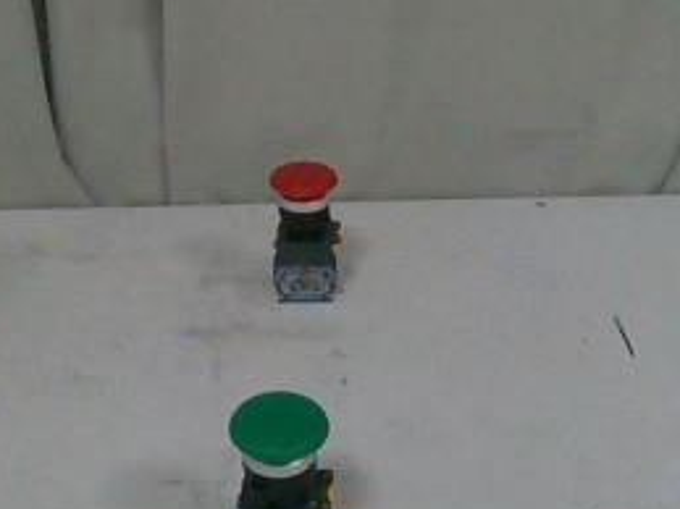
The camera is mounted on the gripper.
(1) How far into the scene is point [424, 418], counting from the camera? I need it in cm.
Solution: 51.9 cm
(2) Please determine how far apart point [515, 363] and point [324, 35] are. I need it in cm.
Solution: 22.5 cm
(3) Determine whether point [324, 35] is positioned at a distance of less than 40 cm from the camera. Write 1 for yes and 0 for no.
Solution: 0
